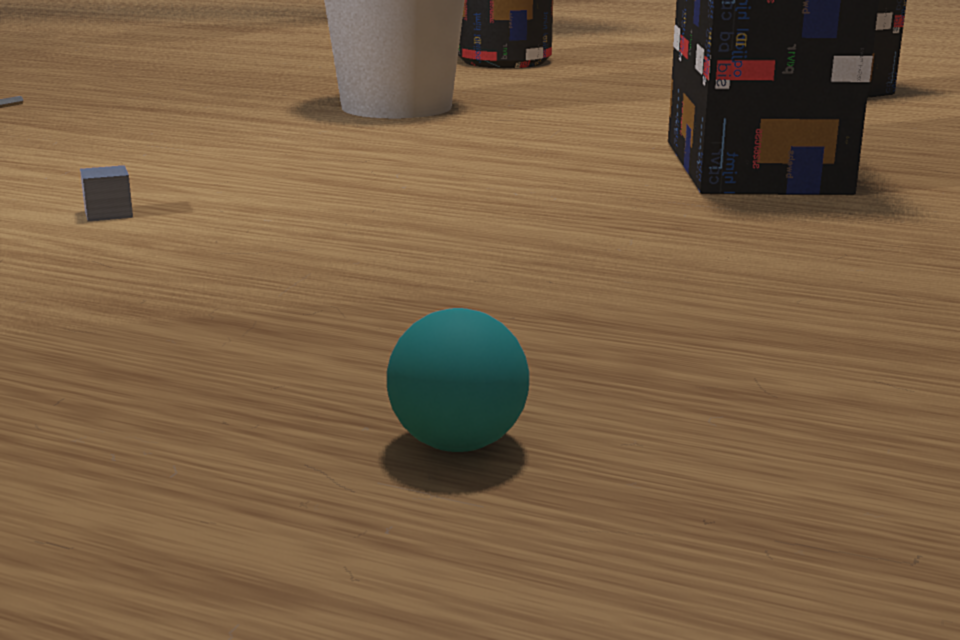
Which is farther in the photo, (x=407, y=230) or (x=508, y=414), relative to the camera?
(x=407, y=230)

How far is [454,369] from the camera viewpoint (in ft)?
0.840

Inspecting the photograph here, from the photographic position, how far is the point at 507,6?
774 mm

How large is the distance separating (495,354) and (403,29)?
0.390m

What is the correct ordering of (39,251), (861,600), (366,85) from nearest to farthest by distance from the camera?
(861,600) < (39,251) < (366,85)

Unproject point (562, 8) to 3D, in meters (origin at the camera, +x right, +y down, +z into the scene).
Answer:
(0.078, -0.296, 1.131)

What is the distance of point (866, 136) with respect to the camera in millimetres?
599

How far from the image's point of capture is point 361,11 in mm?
612

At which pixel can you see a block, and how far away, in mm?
(106, 193), 448 mm

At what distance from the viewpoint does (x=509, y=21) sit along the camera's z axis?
778mm

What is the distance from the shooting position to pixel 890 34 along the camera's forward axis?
2.269 ft

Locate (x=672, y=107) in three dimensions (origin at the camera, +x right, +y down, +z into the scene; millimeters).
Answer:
(91, -101, 566)

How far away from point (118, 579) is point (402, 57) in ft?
1.437

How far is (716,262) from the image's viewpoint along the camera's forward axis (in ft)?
1.334

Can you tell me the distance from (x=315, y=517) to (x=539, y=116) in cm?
42.9

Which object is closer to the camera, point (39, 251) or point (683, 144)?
point (39, 251)

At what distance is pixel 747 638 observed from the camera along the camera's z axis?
208 mm

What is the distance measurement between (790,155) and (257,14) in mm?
705
